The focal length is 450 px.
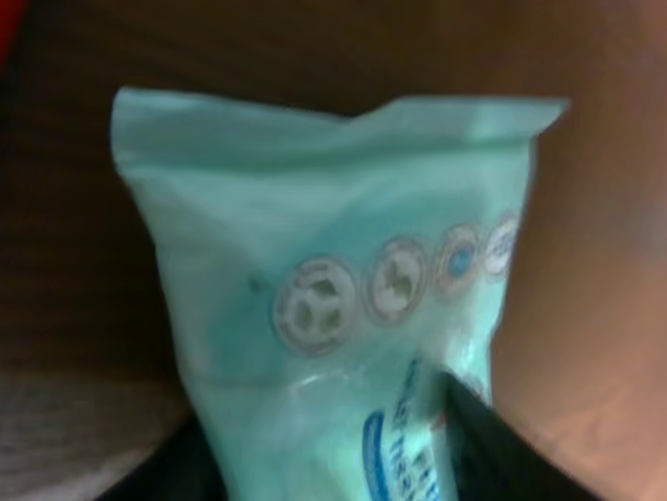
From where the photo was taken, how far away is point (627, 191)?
19.0cm

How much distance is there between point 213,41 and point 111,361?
2.15 inches

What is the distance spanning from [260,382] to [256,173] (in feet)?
0.11

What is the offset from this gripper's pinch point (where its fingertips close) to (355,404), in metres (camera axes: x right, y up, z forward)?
(0.006, 0.007, -0.014)

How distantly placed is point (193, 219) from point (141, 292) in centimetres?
1.8

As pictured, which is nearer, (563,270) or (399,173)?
(399,173)

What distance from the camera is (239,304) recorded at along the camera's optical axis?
0.07m

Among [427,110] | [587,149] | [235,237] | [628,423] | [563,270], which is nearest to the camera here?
[235,237]

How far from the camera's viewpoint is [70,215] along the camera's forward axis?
64mm

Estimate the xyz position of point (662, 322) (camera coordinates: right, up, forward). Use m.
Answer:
(0.221, -0.048, 0.306)

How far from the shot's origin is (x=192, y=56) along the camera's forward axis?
6.6 centimetres

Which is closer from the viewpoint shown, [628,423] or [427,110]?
[427,110]

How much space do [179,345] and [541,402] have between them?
0.661 ft

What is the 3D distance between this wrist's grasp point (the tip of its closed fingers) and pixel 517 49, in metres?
0.10

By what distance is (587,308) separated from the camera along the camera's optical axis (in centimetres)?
21.0

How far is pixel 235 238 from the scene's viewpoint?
65 millimetres

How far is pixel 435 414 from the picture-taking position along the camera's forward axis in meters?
0.09

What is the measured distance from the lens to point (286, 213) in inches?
2.67

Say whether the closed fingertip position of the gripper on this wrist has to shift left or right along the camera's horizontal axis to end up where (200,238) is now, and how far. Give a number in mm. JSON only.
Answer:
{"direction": "left", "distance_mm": 17}

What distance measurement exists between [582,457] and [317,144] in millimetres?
329

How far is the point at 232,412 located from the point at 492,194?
64 millimetres

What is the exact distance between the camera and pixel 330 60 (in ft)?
0.27

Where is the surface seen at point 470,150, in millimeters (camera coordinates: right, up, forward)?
(27, 19, 89)

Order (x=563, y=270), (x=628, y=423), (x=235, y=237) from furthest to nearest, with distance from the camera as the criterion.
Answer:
(x=628, y=423) > (x=563, y=270) > (x=235, y=237)

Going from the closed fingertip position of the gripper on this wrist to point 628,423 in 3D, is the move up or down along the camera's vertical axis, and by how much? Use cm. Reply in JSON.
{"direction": "down", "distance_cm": 9.9}

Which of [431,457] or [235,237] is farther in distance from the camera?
[431,457]

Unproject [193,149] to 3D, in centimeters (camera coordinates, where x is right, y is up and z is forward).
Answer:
(-2.0, 1.5, 6.4)
